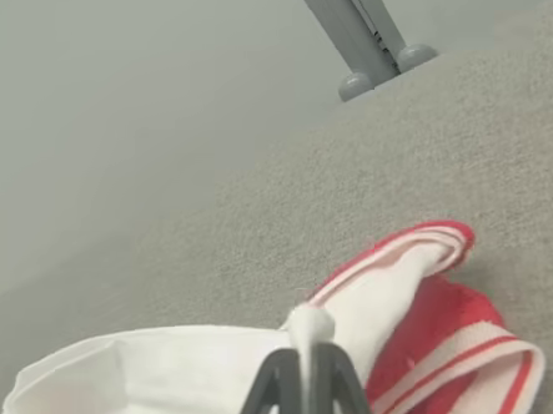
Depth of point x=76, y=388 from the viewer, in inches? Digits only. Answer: 6.1
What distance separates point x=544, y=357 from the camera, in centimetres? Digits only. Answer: 15.6
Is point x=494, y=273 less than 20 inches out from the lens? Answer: Yes.
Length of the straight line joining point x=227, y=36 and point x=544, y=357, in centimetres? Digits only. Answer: 60.3
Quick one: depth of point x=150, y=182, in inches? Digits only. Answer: 33.8
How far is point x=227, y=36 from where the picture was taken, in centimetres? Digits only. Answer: 70.3
